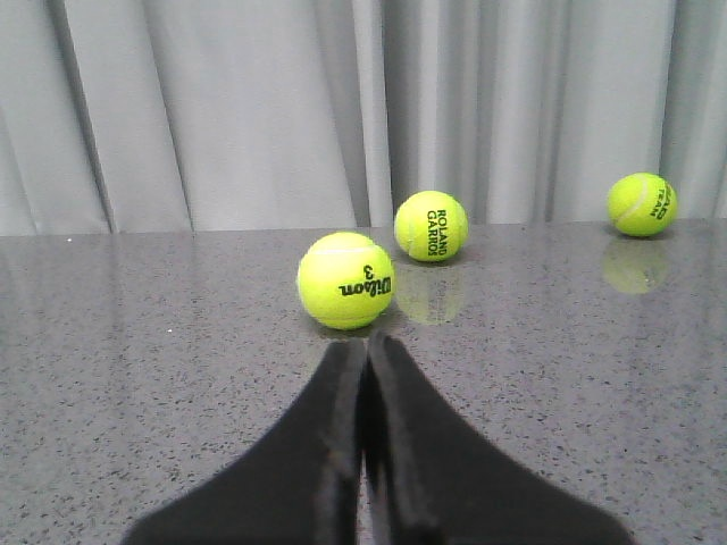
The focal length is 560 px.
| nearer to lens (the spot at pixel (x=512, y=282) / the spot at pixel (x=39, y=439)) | the spot at pixel (x=39, y=439) |
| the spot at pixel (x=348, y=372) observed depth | 4 in |
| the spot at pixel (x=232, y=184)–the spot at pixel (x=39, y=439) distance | 16 in |
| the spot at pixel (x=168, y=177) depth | 26 in |
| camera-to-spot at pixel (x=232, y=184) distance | 26 in |
